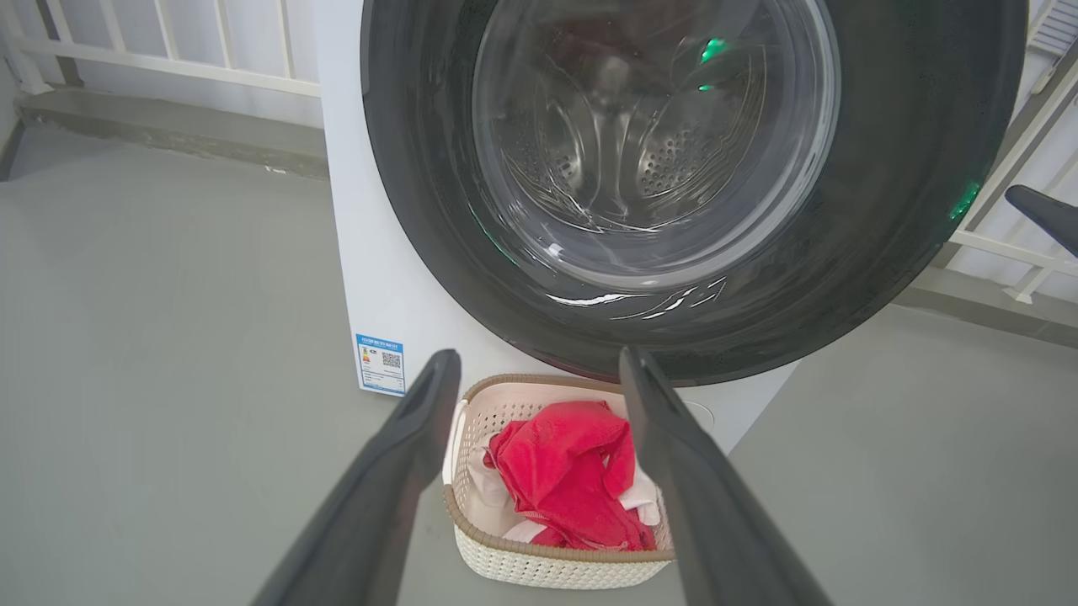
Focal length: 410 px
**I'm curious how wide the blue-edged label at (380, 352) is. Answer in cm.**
6.4 cm

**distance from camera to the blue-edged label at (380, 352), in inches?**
Maybe 22.1 in.

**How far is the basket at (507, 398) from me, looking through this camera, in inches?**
21.4 in or so.

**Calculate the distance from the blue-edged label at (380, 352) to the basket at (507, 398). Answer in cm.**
About 18.8 cm apart.

